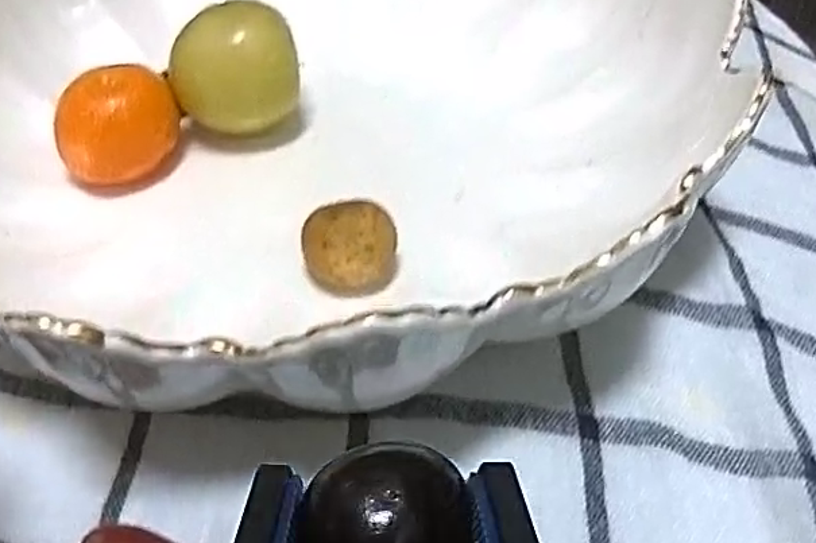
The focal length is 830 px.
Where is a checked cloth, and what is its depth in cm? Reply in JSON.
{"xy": [787, 476], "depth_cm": 18.4}
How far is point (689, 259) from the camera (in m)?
0.243
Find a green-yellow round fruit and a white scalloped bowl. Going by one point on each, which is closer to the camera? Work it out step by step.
Green-yellow round fruit: pixel (232, 62), depth: about 26.8 cm
White scalloped bowl: pixel (517, 74), depth: about 31.0 cm
Comparison: 26.8 < 31.0
Closer to the camera: green-yellow round fruit
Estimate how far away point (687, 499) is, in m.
0.189
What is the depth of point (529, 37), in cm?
31.3
